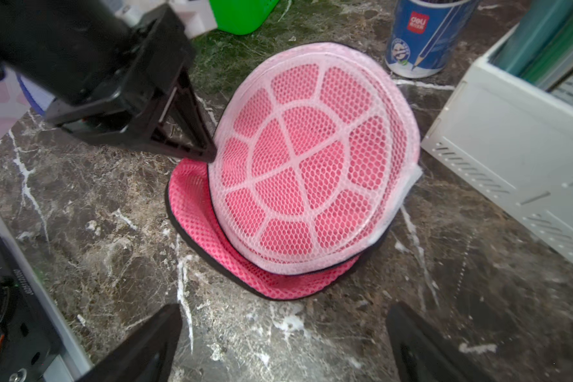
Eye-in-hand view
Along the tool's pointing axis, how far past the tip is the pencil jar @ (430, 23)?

Approx. 0.16 m

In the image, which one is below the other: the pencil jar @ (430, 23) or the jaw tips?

The jaw tips

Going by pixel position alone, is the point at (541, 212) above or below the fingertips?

Above

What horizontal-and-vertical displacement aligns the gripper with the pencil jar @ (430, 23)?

Right: 0.13 m; up: 0.13 m

